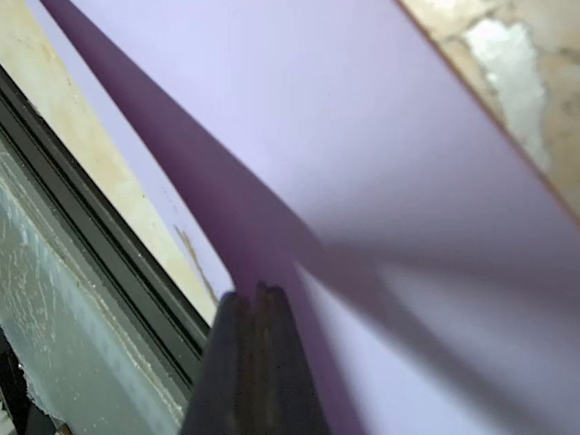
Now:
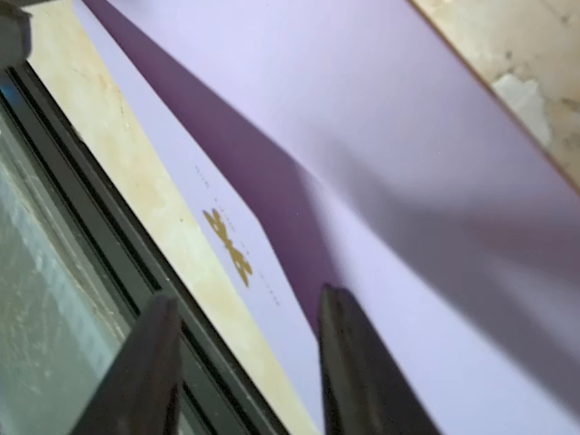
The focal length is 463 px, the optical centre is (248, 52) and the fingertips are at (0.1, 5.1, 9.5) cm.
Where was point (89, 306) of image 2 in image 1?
[73, 279]
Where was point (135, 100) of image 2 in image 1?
[76, 73]
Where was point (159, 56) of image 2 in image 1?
[88, 27]
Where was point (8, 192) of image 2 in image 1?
out of view
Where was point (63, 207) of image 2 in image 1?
[35, 182]
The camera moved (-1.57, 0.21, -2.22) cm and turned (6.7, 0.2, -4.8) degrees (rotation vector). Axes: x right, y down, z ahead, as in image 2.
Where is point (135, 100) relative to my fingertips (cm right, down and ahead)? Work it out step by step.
Match in image 1: (76, 73)
Lens distortion: small
Corrected for the turn = (76, 73) rotated by (-6.7, -0.2, 4.8) degrees = (69, 113)
Disparity in x = 69 - 135 = -66 px
Pixels from centre = 69 - 248 = -179 px
Depth = (focal length * move right - pixels from centre * move ahead) / disparity = (463 * (-1.57) - (-179) * (-2.22)) / (-66) = (-726.91 - 397.38) / (-66) = -1124.29 / (-66) = 17.0 cm
Right of the camera ~ -4.1 cm
Down from the camera ~ 1.6 cm
From the fingertips = (right, down, depth) - fingertips = (-4.1, 1.6, 17.0) - (0.1, 5.1, 9.5) = (-4.2, -3.5, 7.5) cm
Would closing now pinch that exact spot? no
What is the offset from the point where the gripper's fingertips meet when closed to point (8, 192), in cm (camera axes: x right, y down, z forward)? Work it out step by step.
Match in image 1: out of view, so can't triangulate
Estimated depth ~ 30.6 cm
Right of the camera ~ -15.9 cm
Down from the camera ~ 8.6 cm
From the fingertips = (right, down, depth) - fingertips = (-15.9, 8.6, 30.6) - (0.1, 5.1, 9.5) = (-16.0, 3.5, 21.1) cm
Would closing now pinch that exact spot? no
